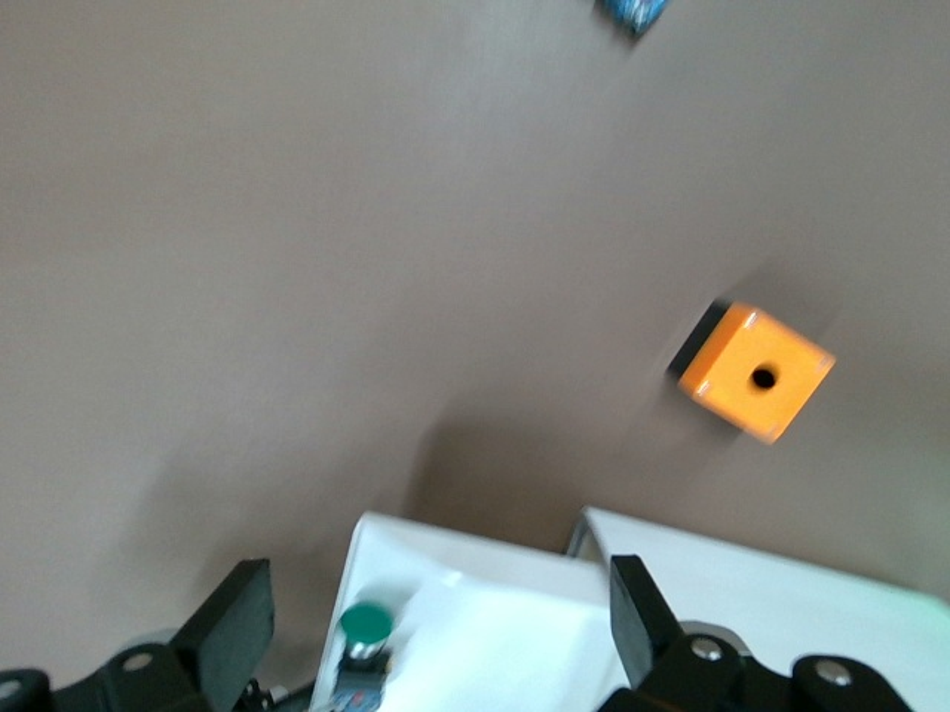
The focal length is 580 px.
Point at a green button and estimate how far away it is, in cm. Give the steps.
Location: (367, 622)
Edge pixels: (343, 631), (389, 616)
Span in pixels = √((389 − 343)² + (631 − 616)²) = 48 px
Physical span ≈ 3.3 cm
Distance from the camera = focal length × physical span / span in pixels = 580 × 3.3 / 48 = 39.9 cm
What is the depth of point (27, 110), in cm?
42.0
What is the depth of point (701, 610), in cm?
38.9
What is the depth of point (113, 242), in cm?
44.5
